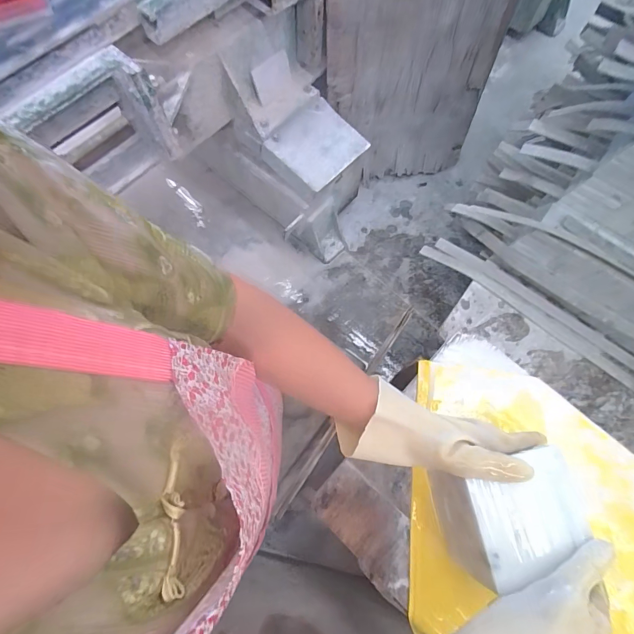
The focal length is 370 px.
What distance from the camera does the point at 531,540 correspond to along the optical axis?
31.5cm

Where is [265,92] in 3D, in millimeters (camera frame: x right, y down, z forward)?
(-158, -692, 1137)

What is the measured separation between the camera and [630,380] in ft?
3.354

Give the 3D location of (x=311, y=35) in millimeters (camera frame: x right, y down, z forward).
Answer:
(-16, -824, 1080)

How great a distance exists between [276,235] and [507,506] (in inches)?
51.31

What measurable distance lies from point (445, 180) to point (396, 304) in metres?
0.638

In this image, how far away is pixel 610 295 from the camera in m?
0.951

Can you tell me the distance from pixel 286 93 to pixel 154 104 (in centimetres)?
54.0

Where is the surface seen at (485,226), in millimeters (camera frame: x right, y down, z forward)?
(503, -270, 1081)

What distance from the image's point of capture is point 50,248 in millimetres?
158

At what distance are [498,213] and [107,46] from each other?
3.275ft

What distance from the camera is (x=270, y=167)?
3.885 ft

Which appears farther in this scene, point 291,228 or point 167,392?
point 291,228

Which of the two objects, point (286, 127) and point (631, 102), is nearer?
point (631, 102)

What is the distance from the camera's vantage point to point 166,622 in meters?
0.162

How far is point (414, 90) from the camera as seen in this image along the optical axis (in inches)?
50.35

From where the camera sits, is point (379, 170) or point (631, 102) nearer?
point (631, 102)

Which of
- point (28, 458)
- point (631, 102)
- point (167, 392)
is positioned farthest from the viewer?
point (631, 102)

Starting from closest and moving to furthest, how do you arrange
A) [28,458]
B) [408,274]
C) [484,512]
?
[28,458] < [484,512] < [408,274]

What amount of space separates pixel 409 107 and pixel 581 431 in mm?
1269

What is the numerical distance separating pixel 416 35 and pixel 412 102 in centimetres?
21.8

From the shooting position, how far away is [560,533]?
1.031 feet

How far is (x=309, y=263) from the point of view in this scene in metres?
1.439
